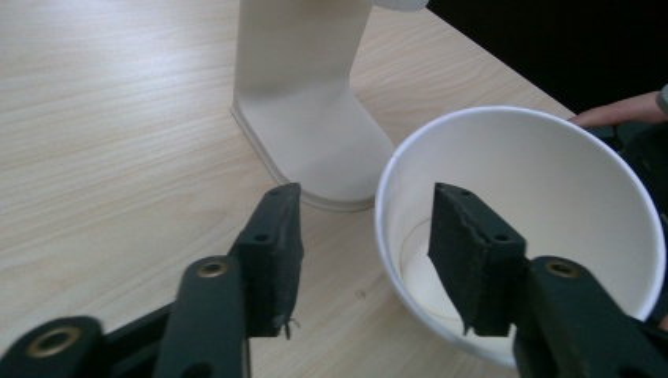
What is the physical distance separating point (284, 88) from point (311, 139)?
4.7 cm

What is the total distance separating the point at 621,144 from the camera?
0.570 feet

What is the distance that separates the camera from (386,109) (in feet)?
1.043

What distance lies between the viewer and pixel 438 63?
0.405 m

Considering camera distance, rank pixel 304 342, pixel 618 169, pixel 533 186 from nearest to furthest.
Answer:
1. pixel 618 169
2. pixel 533 186
3. pixel 304 342

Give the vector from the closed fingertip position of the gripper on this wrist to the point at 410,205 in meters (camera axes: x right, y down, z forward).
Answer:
(0.029, 0.001, 0.061)

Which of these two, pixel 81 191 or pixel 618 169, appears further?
pixel 81 191

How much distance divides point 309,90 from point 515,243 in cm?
23.2

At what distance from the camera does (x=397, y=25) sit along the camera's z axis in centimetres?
43.7

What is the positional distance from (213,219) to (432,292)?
0.138 metres

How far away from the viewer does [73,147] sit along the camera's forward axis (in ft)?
0.677

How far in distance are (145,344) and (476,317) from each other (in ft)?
0.217

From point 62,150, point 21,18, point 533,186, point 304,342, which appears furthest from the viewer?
point 21,18

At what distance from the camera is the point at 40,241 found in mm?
170

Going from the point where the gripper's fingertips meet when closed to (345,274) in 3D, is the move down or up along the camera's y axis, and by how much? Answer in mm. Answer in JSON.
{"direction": "down", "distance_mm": 44}

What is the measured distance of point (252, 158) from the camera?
0.784 feet

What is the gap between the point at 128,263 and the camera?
17.5 centimetres

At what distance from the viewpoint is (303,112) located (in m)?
0.266

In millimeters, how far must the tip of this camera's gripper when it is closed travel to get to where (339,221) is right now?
115

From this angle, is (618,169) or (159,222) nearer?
(618,169)

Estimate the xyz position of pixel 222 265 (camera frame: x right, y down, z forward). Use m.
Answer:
(-0.023, 0.016, 0.070)

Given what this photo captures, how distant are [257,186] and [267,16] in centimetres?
10.7

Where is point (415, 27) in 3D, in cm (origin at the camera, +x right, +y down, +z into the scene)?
(10.7, -21.3, 44.9)

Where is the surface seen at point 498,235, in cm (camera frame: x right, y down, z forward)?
(3.5, 1.0, 7.3)

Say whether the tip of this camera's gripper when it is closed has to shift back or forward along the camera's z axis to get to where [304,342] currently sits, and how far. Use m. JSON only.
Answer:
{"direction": "forward", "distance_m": 0.062}

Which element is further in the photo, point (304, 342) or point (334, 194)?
point (334, 194)

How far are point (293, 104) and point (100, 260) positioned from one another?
0.165 metres
